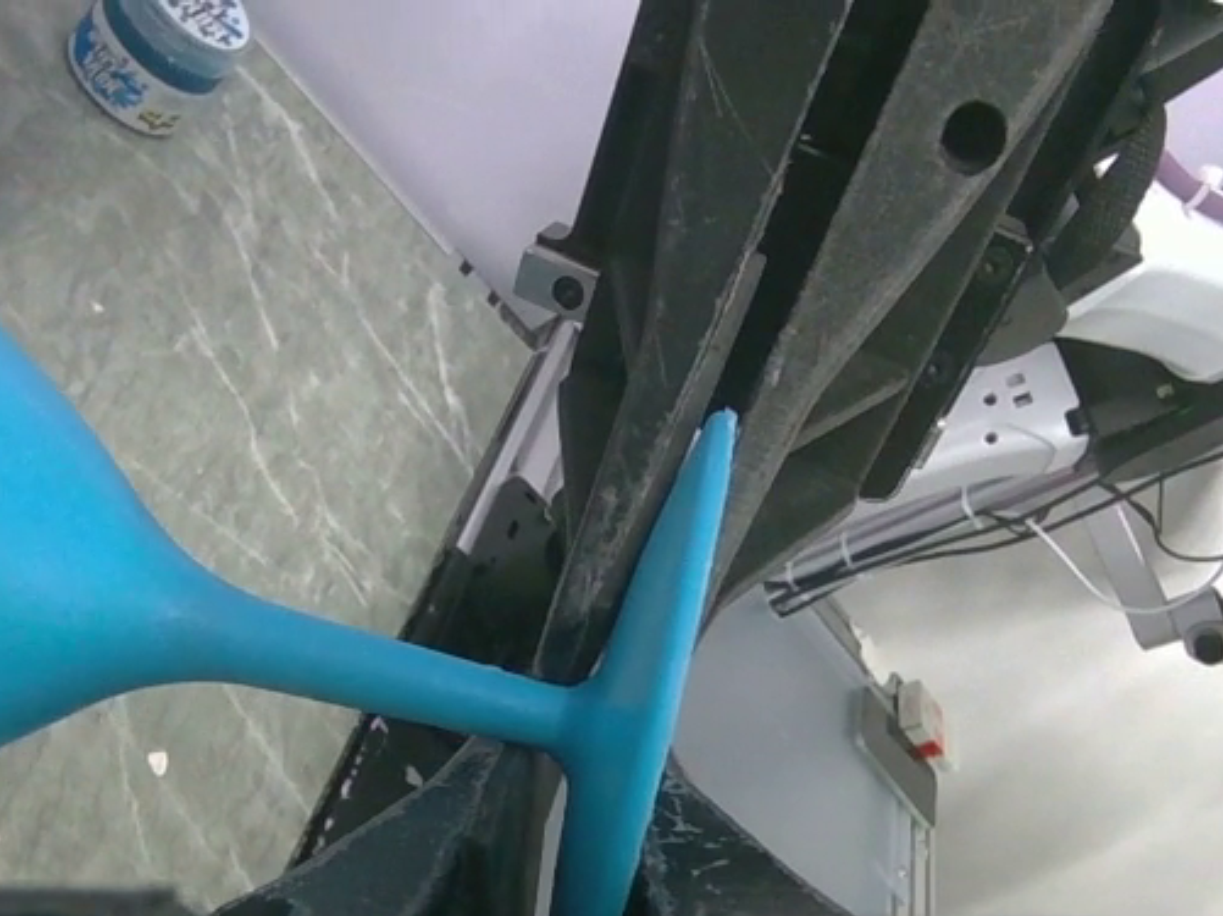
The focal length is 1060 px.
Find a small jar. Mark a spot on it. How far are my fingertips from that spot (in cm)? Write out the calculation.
Where the fingertips would meet: at (576, 717), depth ≈ 14.9 cm
Small jar: at (152, 47), depth ≈ 50.5 cm
Ahead = object depth − fingertip depth = 50.5 − 14.9 = 35.6 cm
Right of the fingertips ≈ -22.0 cm
Down from the fingertips ≈ -28.1 cm
Distance = √(ahead² + right² + down²) = √(35.6² + (-22.0)² + (-28.1)²) = 50.4 cm
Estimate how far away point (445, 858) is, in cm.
8.7
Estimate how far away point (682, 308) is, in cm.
12.6
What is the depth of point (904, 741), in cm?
100.6
